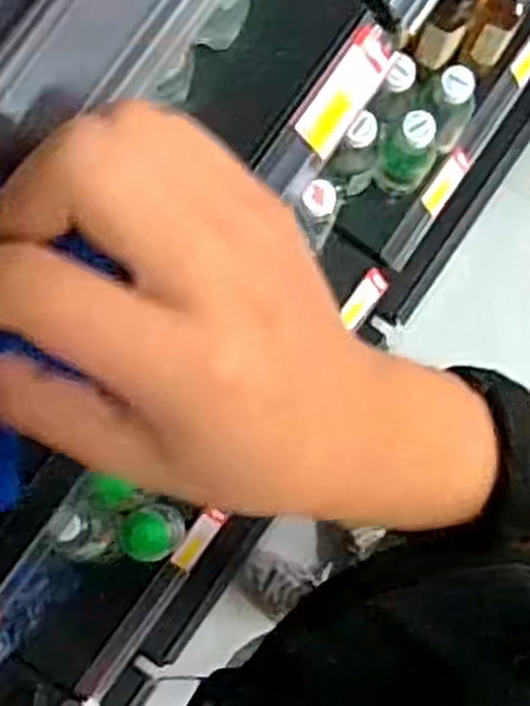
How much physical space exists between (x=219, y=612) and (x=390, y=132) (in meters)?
0.81

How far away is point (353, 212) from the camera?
3.916 feet

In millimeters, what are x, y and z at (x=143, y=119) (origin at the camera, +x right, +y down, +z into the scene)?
(-29, -56, 216)

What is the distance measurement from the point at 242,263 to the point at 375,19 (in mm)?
493

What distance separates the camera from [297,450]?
0.795 ft

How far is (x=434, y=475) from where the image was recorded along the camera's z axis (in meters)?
0.29

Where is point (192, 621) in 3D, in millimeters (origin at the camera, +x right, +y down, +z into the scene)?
(-116, 428, 1407)

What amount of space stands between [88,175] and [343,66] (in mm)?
479

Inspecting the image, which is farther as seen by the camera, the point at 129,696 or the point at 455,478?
the point at 129,696

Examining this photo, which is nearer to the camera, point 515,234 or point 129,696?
point 129,696

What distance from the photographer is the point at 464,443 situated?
0.30 m

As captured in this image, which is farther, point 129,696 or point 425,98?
point 129,696

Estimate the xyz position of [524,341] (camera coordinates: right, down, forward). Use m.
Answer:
(0.498, -0.022, 1.712)

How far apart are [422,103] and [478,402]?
874 millimetres

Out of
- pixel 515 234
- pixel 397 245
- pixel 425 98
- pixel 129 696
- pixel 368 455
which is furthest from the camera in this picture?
pixel 515 234

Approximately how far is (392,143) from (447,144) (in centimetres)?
7.4

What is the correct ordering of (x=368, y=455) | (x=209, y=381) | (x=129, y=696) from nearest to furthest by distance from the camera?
(x=209, y=381) → (x=368, y=455) → (x=129, y=696)

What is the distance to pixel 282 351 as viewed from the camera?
233 millimetres

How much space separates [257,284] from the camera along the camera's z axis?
224 millimetres

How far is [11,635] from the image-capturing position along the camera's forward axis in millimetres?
1031

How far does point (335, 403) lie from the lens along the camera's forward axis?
261mm

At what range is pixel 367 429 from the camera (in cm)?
27.5

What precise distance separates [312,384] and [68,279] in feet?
0.26
